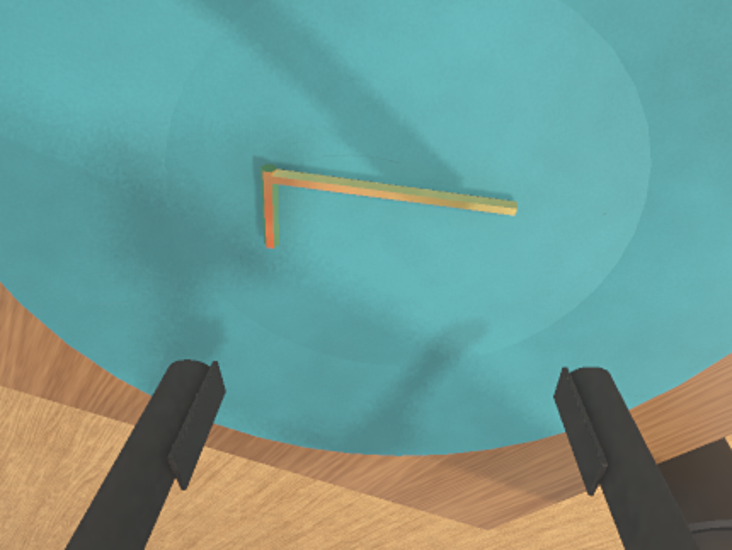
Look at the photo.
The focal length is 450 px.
**Question:** For this image, determine the depth of the hex key near [361, 188].
**Answer:** approximately 5.1 inches

**Question:** What's the z-distance of the plate near [411, 51] from the camera?
**Answer:** approximately 4.2 inches

**Question:** What's the camera's distance to the spot at pixel [709, 28]?
**Answer:** approximately 3.7 inches

**Question:** what is distance of the spot at pixel [383, 193] to the camera
**Answer:** approximately 5.1 inches

**Question:** What distance separates the spot at pixel [727, 114] from the camera?
**Answer:** approximately 4.2 inches

